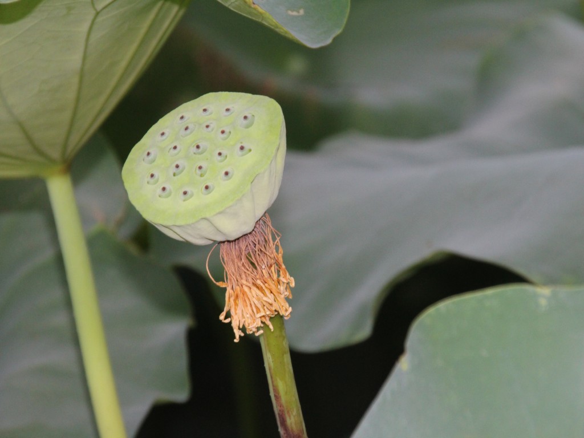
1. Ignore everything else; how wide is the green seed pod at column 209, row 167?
7.8 cm
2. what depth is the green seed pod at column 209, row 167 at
42.9 cm
